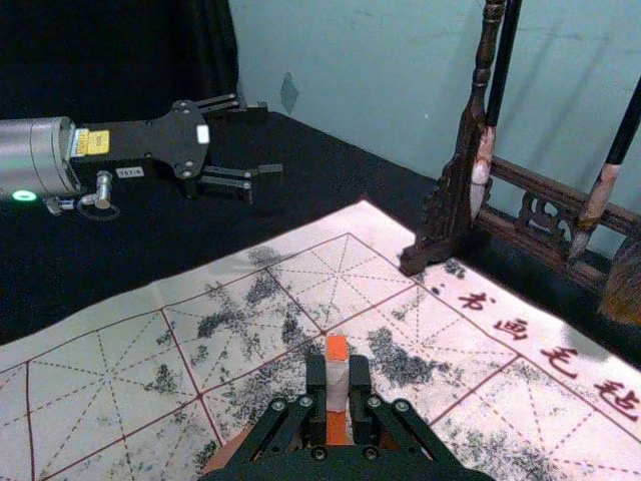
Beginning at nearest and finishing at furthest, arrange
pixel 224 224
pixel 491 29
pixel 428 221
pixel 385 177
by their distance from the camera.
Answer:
pixel 491 29 → pixel 428 221 → pixel 224 224 → pixel 385 177

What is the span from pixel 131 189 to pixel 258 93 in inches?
16.10

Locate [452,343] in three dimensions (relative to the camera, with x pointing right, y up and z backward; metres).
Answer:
(0.098, -0.075, -0.287)

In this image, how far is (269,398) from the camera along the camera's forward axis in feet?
0.849

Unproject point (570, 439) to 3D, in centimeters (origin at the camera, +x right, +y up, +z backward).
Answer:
(14.4, -11.3, -22.3)

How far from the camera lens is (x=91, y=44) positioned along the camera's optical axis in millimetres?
737

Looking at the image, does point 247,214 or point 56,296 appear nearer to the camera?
point 56,296

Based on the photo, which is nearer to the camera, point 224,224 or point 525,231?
point 525,231

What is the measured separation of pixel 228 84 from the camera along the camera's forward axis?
2.851 feet

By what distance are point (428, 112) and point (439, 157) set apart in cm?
5.6

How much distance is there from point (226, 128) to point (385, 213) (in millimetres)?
404

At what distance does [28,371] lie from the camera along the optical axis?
28.5 cm

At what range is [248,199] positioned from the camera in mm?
286

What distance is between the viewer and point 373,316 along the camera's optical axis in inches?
12.38

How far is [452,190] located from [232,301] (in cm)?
20.7

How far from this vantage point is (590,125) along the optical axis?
1.100 ft

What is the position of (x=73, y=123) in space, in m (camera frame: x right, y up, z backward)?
(-0.181, 0.087, -0.290)

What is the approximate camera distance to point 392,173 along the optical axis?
520 mm

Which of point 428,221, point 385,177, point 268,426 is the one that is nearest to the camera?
point 268,426

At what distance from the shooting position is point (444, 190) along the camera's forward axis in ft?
1.055

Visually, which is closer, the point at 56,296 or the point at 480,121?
the point at 480,121

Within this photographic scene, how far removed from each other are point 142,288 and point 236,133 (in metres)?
0.404

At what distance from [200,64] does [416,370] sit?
77.9 centimetres
